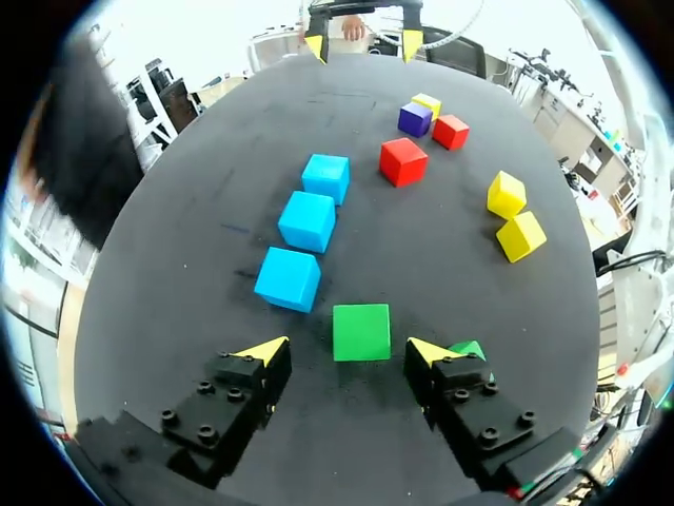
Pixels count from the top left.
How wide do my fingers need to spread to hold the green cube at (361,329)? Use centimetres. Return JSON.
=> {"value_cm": 3}
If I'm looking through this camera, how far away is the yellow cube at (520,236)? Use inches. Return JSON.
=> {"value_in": 5}
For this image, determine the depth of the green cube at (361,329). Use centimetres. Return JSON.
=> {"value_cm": 11}
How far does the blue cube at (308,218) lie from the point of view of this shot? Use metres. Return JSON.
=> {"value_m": 0.14}
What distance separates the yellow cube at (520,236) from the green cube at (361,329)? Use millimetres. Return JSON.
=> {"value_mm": 144}
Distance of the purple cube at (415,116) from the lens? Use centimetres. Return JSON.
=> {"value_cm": 20}
